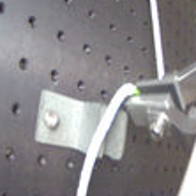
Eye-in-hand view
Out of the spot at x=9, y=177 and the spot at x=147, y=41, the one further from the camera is the spot at x=147, y=41.
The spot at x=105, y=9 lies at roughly 16 centimeters from the camera.
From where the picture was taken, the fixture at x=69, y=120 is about 14 centimeters away.
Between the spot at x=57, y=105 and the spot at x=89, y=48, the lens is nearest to the spot at x=57, y=105.
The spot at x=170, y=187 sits 24 centimeters from the camera.
